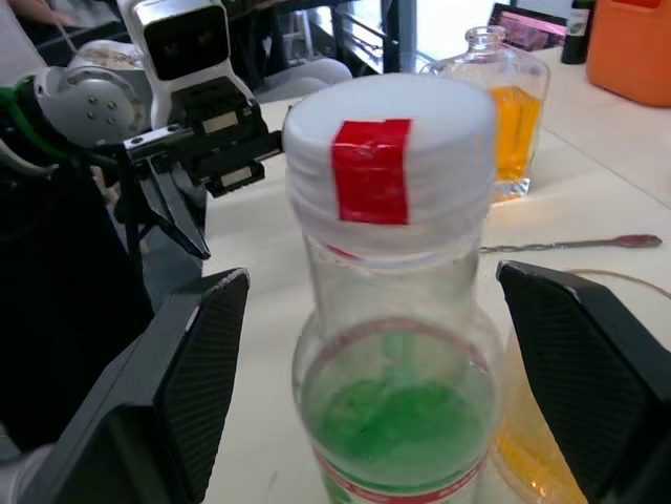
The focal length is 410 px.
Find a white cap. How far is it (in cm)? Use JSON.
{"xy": [434, 162], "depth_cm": 5.9}
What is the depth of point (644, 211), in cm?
34.2
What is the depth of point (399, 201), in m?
0.062
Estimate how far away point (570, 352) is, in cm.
7.3
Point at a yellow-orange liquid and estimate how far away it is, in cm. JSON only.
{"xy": [518, 107], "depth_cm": 32.2}
